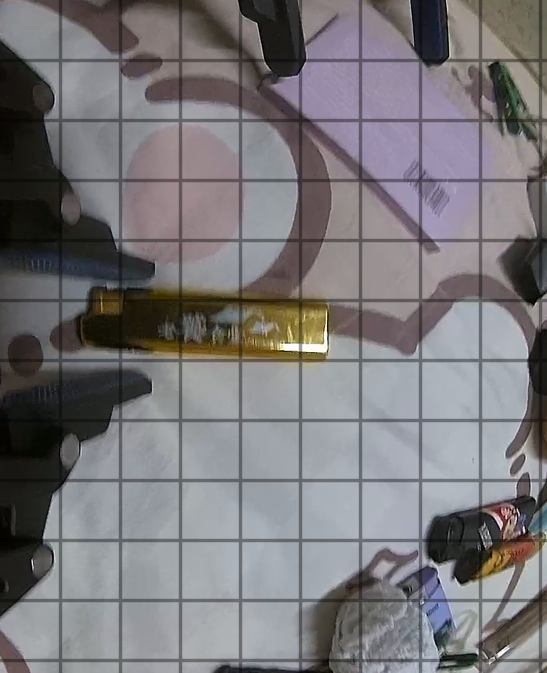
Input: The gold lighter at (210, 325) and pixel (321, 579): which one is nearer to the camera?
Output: the gold lighter at (210, 325)
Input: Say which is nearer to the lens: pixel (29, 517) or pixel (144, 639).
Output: pixel (29, 517)
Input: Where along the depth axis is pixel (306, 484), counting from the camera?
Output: 148 mm
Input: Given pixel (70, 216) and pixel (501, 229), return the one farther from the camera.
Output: pixel (501, 229)
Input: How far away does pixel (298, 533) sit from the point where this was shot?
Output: 148 mm
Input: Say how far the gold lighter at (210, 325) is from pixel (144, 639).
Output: 154 mm
